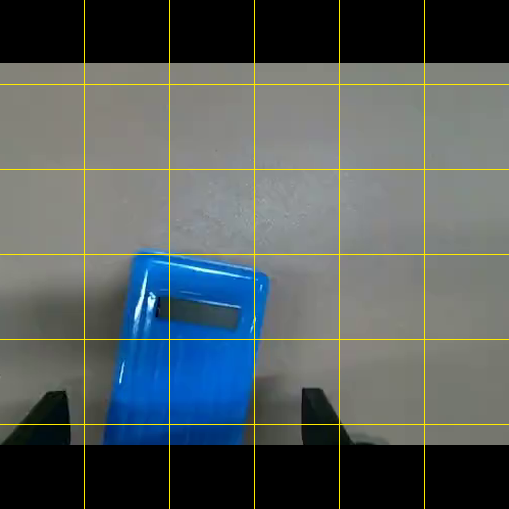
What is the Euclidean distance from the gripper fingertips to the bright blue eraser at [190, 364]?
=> 2.3cm
